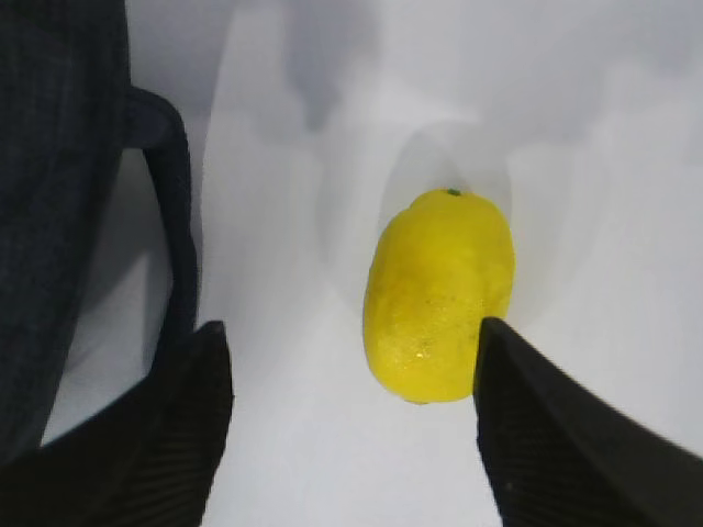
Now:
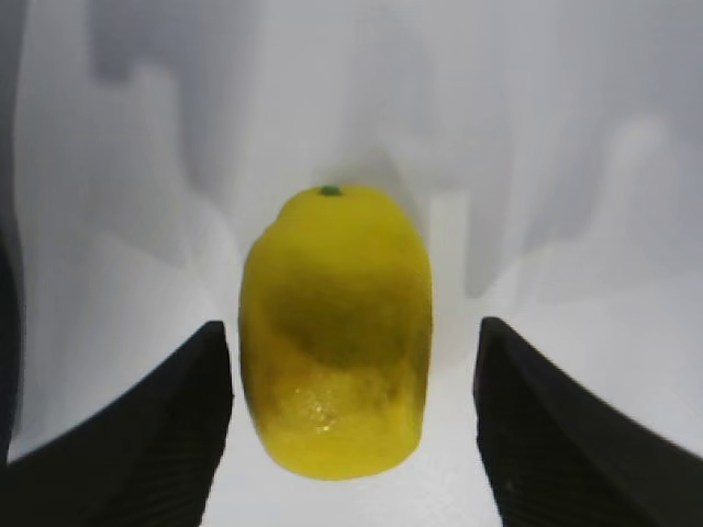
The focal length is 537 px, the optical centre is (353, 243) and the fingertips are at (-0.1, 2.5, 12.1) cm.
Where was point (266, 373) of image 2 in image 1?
[388, 303]
